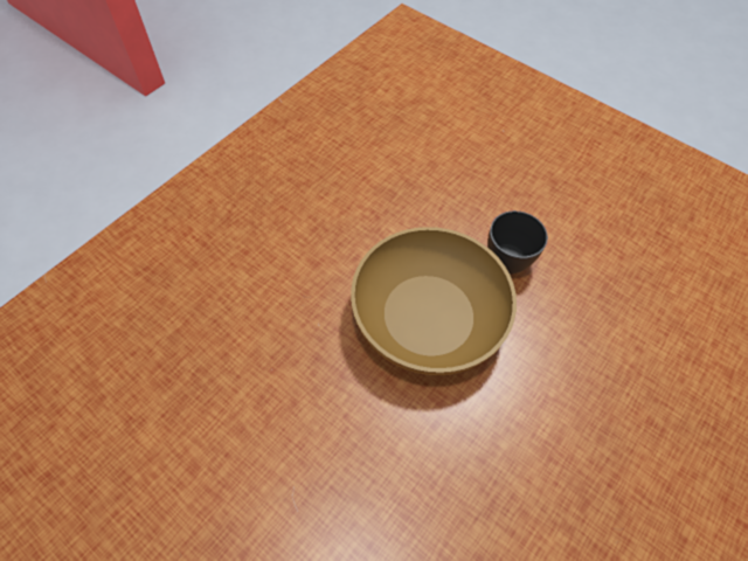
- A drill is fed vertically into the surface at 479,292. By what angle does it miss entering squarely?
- 40 deg
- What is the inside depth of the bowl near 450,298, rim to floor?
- 3.5 cm
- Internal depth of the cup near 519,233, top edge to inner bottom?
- 3.8 cm
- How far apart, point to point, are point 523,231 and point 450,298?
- 9.1 cm
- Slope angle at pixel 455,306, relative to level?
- 0 deg
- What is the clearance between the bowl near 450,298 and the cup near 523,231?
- 0.5 cm
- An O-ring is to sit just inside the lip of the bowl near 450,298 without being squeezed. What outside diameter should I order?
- 12.4 cm
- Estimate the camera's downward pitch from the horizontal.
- 59 deg
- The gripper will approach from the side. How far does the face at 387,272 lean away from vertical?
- 47 deg
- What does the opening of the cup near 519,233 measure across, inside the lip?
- 4.6 cm
